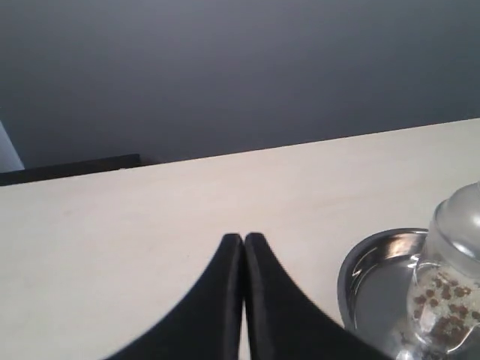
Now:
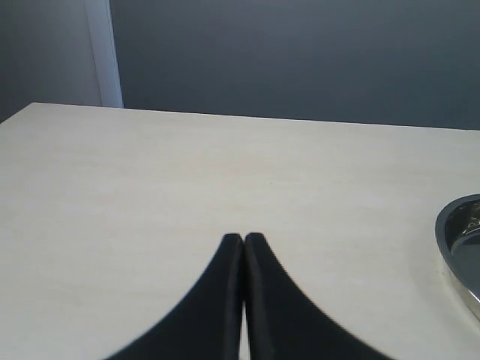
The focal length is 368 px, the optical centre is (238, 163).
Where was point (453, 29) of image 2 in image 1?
[335, 30]
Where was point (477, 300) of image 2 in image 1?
out of view
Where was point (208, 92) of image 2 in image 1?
[109, 123]
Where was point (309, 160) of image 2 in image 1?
[223, 215]
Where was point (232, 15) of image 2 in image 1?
[116, 44]
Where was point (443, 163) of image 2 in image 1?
[341, 187]
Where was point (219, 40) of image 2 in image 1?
[108, 71]
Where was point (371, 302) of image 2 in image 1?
out of view
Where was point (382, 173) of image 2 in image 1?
[290, 215]
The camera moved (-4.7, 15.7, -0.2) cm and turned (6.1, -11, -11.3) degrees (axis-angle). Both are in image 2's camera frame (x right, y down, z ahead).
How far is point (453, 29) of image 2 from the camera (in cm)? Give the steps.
In image 1: (335, 30)
Lens distortion: small
Corrected for the turn = (335, 30) rotated by (-6.1, 11, 11.3) degrees = (433, 94)
Parallax in y = 94 - 29 = 65 px
Pixels from centre = 94 - 163 = -69 px
Depth = (focal length × move down - pixels from centre × move ahead) / parallax = (368 × 15.7 - (-69) × (-0.2)) / 65 = (5777.6 - 13.8) / 65 = 5763.8 / 65 = 88.7 cm
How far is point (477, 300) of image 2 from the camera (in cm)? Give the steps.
In image 1: out of view, so can't triangulate
Depth by eye ≈ 31.0 cm
